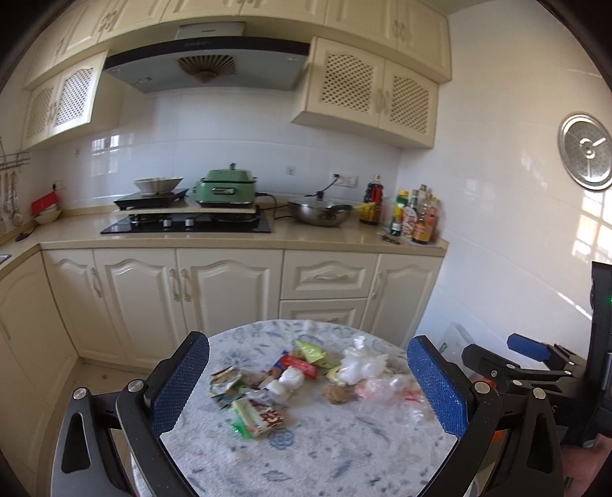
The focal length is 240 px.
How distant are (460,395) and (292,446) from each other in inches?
11.57

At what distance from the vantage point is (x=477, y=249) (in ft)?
2.82

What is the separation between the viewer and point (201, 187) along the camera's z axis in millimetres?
803

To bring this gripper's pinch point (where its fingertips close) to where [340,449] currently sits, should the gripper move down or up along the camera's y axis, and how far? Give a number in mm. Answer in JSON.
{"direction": "down", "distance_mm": 222}

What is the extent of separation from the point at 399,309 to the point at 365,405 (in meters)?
0.87

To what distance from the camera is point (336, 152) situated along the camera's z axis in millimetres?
1275

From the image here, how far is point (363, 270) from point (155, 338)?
0.96 metres

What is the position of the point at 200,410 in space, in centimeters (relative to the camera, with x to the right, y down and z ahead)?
(-16.0, 21.8, 28.9)

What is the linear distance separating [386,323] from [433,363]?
114.6 centimetres

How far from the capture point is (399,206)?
43.76 inches

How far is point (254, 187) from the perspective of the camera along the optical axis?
0.88 m

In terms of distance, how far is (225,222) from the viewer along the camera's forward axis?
0.95 meters

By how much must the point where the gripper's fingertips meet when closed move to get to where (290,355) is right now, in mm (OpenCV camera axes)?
(-29, 125, 281)

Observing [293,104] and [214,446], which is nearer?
[214,446]

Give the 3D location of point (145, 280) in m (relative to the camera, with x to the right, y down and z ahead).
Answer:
(-0.614, 0.050, 0.763)

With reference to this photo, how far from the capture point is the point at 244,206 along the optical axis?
881 mm

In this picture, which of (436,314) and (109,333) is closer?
(109,333)

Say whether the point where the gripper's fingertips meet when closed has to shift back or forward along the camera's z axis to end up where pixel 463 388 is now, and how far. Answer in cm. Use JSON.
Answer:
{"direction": "back", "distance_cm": 6.7}

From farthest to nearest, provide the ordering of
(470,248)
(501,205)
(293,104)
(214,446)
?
1. (293,104)
2. (470,248)
3. (501,205)
4. (214,446)

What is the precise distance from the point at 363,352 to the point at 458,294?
84.6 cm

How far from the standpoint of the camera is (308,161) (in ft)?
4.14

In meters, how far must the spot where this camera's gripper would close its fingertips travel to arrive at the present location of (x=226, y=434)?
0.26

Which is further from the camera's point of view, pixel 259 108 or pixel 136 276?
pixel 259 108

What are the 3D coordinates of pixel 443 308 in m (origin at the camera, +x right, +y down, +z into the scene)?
(0.693, 0.211, 1.058)

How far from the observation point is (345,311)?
1041mm

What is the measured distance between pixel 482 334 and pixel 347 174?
1.13 m

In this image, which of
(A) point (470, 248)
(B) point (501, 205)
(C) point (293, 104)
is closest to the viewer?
(B) point (501, 205)
